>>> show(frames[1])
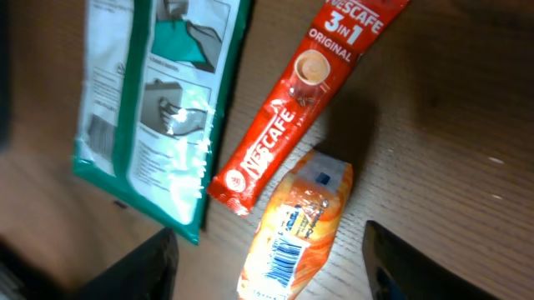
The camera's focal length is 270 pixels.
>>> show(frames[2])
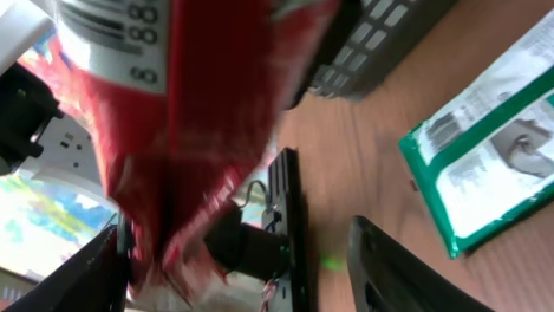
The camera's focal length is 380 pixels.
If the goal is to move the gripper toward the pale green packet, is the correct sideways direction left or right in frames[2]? right
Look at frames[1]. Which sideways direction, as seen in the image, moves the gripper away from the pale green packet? right
